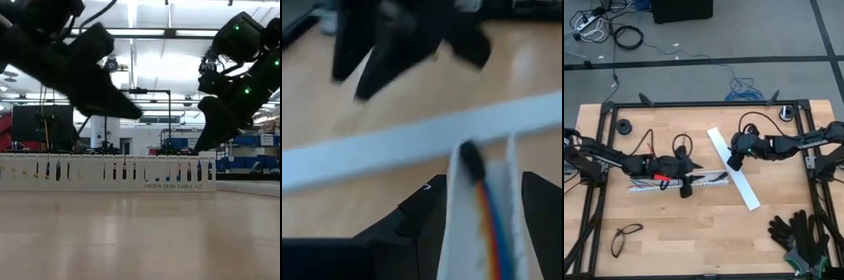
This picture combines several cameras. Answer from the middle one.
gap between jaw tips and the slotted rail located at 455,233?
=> I estimate 4.4 inches.
